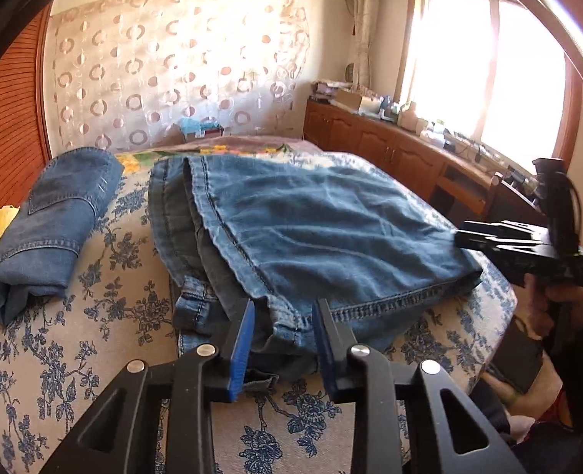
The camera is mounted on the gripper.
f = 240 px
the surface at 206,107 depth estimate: 173.6 centimeters
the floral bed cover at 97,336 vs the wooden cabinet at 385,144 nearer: the floral bed cover
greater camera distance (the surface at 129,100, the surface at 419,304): the surface at 129,100
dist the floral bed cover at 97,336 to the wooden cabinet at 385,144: 174.5 centimeters
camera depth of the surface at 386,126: 145.2 centimeters
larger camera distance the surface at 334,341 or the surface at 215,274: the surface at 215,274
